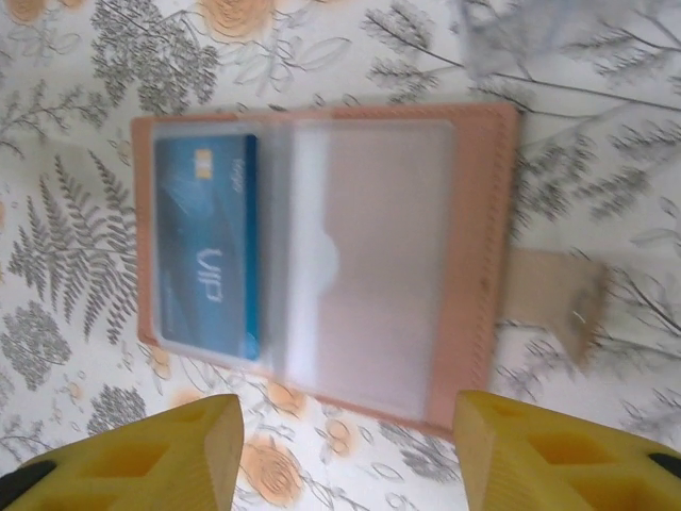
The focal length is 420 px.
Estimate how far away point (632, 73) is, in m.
0.107
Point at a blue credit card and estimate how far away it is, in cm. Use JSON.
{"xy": [206, 175], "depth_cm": 16.1}
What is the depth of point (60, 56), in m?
0.212
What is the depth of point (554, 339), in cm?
12.2
